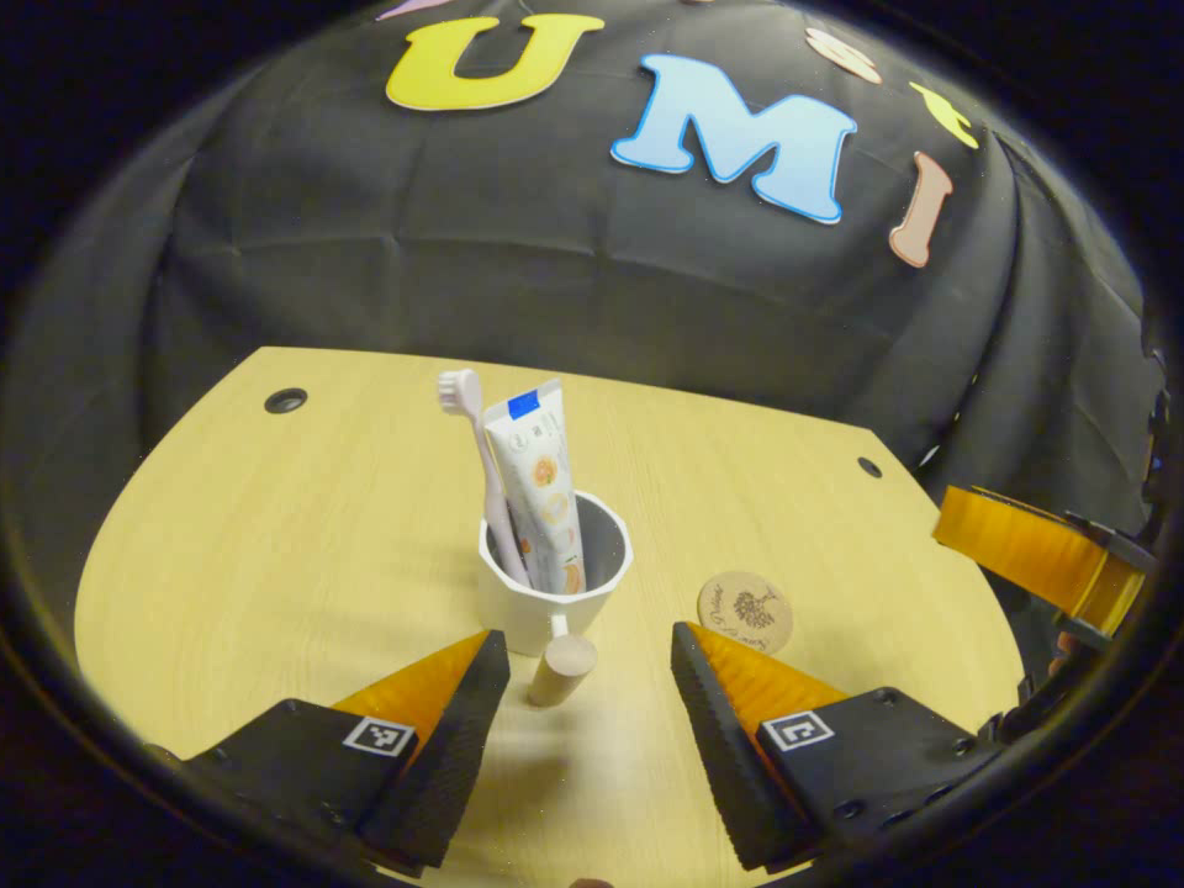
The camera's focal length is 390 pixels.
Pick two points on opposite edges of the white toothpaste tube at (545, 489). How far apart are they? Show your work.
Actual size ~ 3.1 cm
Edge pixels: (505, 495), (573, 485)
Size in the image = sqrt((573 - 505)**2 + (495 - 485)**2) = 69 px
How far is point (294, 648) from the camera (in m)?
0.18
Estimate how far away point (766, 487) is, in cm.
42.1
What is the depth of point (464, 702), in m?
0.09
